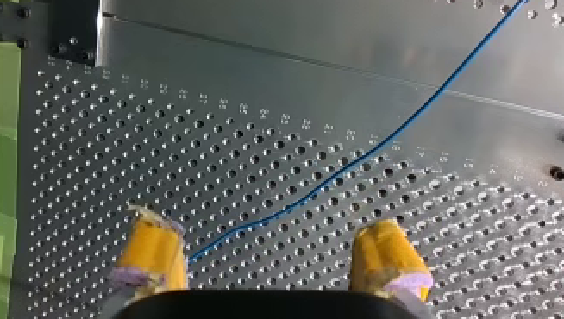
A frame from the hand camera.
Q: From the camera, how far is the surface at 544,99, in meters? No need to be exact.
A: 0.42
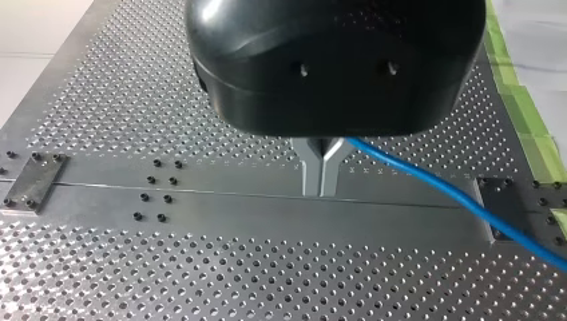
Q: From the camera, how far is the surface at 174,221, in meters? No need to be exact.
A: 0.52
